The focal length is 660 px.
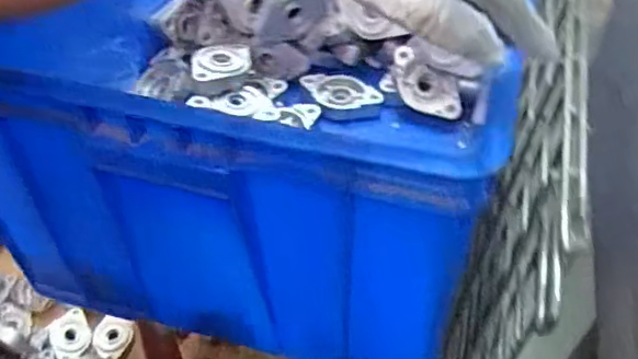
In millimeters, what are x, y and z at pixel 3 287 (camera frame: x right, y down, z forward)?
(-554, 190, 1154)

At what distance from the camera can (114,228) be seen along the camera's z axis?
0.519m

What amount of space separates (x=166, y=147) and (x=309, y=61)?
448 millimetres

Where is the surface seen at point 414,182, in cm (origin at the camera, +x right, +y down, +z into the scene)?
(5.4, 0.2, 37.1)

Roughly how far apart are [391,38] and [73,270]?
0.455m

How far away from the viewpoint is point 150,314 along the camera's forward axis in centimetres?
60.6

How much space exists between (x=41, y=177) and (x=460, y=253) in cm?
31.2

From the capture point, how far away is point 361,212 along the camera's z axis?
404 millimetres

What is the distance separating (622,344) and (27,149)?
0.429m

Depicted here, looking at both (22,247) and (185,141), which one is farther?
(22,247)

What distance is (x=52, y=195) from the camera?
0.510m

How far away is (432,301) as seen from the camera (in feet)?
1.508

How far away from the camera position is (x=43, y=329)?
109.7 cm

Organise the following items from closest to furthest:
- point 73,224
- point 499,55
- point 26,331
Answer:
point 499,55, point 73,224, point 26,331

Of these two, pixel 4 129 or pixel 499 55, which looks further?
pixel 4 129

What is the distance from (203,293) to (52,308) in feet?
2.365

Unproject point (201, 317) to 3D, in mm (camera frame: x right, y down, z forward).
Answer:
(-104, 122, 579)

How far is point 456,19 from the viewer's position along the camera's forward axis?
32.4 centimetres

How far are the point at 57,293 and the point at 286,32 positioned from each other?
392 millimetres

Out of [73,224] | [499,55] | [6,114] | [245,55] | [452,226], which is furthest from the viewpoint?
[245,55]

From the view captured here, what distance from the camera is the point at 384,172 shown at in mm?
371

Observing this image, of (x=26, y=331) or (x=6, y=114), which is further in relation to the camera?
(x=26, y=331)

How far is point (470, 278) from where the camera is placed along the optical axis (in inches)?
17.00
